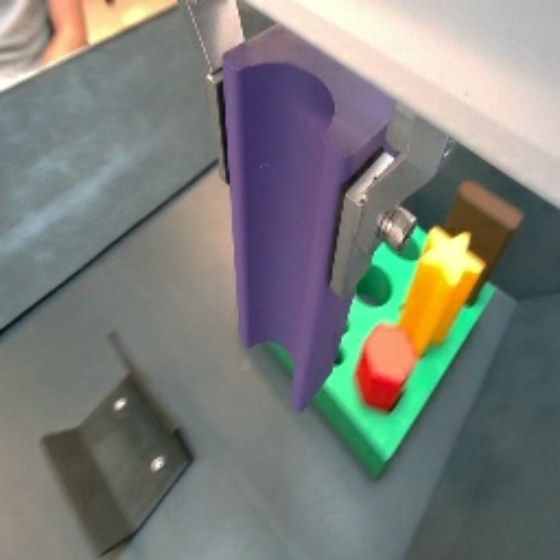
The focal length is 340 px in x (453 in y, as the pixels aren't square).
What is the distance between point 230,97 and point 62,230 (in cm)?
47.1

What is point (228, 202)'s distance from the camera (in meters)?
0.581

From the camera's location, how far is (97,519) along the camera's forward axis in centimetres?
32.9

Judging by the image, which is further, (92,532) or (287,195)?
(92,532)

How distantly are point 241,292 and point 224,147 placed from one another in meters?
0.067

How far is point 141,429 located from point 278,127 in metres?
0.345

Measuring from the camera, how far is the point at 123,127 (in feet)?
1.802

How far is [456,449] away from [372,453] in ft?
0.344

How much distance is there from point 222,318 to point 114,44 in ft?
1.266

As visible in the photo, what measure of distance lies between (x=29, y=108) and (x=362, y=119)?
55.8cm

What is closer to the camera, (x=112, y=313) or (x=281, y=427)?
(x=281, y=427)

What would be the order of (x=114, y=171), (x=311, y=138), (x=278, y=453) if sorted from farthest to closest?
1. (x=114, y=171)
2. (x=278, y=453)
3. (x=311, y=138)

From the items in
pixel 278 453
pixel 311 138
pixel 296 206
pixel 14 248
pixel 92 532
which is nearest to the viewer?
pixel 311 138

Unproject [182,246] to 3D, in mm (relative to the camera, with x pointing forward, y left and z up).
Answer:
(534, 142, 40)

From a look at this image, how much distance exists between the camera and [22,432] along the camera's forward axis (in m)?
0.398

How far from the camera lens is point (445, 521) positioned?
327 millimetres

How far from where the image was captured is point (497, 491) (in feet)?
1.039

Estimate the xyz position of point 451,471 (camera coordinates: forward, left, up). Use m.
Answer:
(0.359, -0.189, -0.153)

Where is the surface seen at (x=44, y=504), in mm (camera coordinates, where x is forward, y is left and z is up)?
(362, 245, -180)

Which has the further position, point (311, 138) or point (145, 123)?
point (145, 123)

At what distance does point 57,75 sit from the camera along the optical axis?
510 mm

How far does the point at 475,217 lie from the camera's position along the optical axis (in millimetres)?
358

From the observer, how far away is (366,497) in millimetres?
361
